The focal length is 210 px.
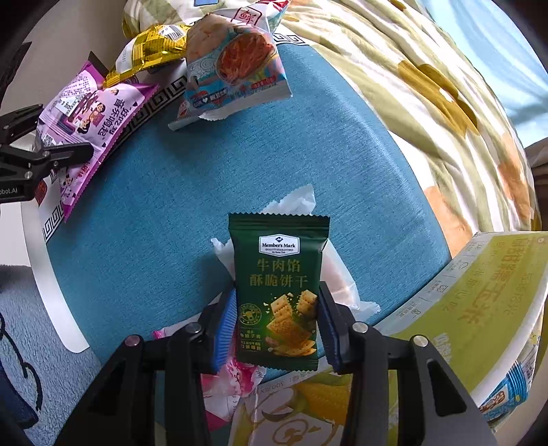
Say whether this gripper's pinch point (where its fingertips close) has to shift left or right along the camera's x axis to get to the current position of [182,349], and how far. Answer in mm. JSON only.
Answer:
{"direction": "left", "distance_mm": 33}

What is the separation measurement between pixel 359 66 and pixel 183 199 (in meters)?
0.44

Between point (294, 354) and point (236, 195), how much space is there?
106 millimetres

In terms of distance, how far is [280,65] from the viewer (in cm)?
8.4

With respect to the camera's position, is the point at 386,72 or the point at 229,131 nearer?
the point at 229,131

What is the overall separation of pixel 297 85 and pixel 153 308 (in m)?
0.21

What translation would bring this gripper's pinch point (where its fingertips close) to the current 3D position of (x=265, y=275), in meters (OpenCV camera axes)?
(-0.005, -0.016, -0.028)

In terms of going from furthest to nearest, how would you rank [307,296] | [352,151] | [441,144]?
[441,144] → [352,151] → [307,296]

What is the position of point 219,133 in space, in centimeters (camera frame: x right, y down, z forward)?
(-4.1, -7.6, 14.1)

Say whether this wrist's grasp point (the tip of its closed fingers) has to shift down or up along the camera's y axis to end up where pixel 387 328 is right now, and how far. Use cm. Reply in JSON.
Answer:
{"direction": "down", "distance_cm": 3.3}

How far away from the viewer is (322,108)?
0.14 metres

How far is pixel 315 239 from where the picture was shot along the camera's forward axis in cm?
10.1

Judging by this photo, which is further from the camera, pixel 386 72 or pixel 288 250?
pixel 386 72

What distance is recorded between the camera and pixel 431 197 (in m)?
0.29

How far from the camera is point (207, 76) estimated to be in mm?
102

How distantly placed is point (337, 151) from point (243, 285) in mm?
111

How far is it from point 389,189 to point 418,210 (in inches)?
1.21

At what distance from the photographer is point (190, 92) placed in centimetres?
11.2

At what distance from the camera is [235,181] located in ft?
0.46

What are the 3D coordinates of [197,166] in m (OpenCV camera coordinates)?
(-0.056, -0.050, 0.142)

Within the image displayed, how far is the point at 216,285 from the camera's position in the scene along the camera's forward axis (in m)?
0.14

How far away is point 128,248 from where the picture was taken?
14.3cm

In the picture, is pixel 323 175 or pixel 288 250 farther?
pixel 323 175

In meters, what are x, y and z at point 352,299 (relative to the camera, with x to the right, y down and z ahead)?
(0.052, 0.044, 0.130)

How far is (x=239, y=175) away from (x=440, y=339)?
0.18 metres

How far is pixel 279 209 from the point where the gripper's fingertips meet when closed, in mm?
53

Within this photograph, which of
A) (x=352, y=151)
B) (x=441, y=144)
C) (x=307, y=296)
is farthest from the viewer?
(x=441, y=144)
